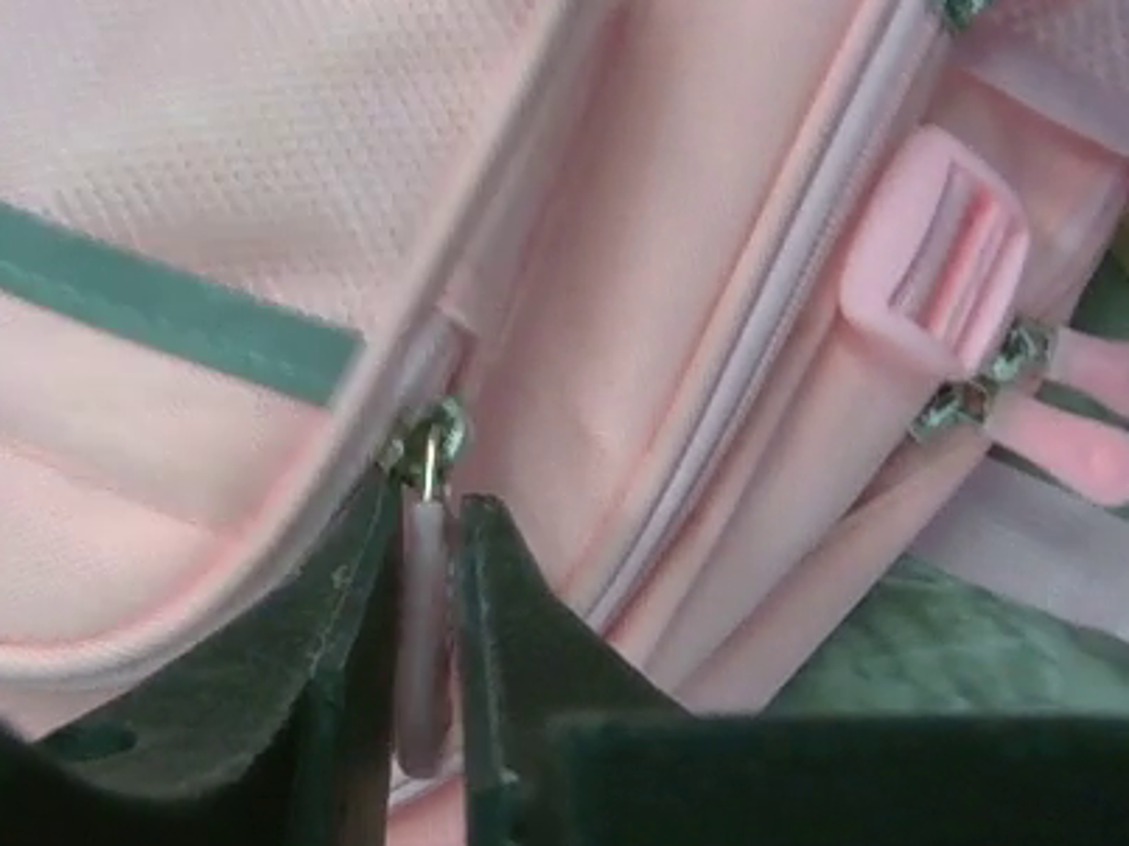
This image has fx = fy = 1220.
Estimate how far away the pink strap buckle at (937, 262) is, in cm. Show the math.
Real size ≈ 3.1 cm
Opposite edges: (893, 351), (987, 163)
Apparent size = sqrt((987 - 893)^2 + (351 - 163)^2) = 210 px
Depth = focal length * real size / apparent size = 1220 * 3.1 / 210 = 18.0 cm
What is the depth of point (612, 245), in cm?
16.4
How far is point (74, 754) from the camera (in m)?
0.073
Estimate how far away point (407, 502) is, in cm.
13.9
